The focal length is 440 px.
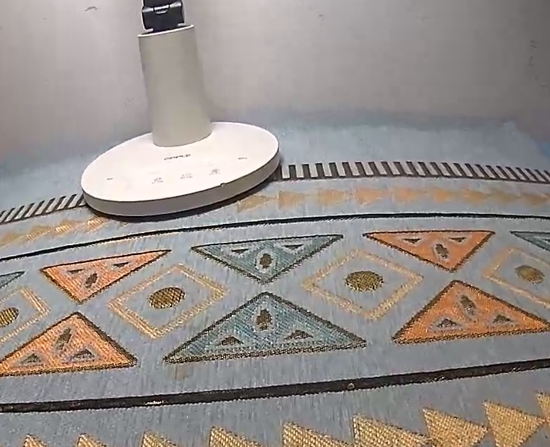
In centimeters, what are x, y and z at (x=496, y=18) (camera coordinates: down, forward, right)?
(-22.1, 36.6, 21.1)

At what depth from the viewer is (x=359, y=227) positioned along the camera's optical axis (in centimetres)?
25.6

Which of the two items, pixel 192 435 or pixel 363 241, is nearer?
pixel 192 435

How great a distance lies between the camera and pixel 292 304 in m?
0.199

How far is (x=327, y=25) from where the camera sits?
1.237 ft

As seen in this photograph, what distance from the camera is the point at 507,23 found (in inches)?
14.47

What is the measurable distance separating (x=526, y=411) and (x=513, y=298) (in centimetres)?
7.1

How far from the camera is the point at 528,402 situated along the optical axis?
143 millimetres

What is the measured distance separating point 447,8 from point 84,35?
0.334 meters

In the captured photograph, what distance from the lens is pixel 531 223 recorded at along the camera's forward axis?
0.862 ft

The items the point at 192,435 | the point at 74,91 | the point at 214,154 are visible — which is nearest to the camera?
the point at 192,435

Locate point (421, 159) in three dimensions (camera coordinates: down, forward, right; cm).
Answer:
(-5.7, 34.6, 11.7)

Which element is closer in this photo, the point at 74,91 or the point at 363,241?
the point at 363,241

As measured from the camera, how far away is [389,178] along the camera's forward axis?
0.313 metres

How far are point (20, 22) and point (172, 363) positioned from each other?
383mm

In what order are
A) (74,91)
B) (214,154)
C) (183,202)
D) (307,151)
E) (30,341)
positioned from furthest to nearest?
(74,91)
(307,151)
(214,154)
(183,202)
(30,341)

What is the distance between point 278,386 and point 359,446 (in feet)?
0.132

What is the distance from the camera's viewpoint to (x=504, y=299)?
0.646 ft

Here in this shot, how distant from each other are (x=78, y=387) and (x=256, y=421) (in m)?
0.079

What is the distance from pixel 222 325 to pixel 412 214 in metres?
0.145

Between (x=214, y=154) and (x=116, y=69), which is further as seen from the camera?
(x=116, y=69)

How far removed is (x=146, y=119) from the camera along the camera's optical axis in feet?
1.352

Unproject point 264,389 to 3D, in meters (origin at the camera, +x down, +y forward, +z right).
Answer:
(0.063, 0.158, -0.004)
